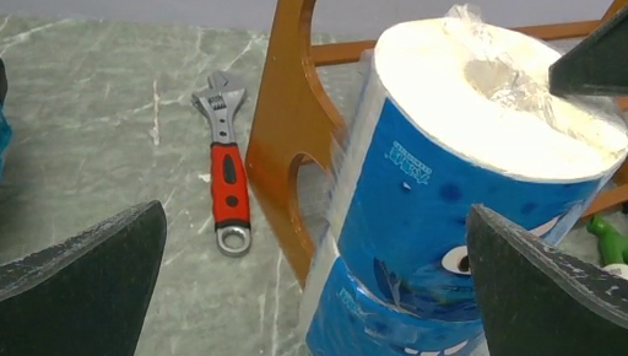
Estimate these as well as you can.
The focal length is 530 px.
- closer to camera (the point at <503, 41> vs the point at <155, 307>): the point at <503, 41>
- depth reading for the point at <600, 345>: 7.8 cm
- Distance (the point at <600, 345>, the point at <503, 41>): 19.3 cm
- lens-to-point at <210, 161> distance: 55.1 cm
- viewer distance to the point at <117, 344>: 12.0 cm
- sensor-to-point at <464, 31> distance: 24.2 cm
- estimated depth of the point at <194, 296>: 46.1 cm
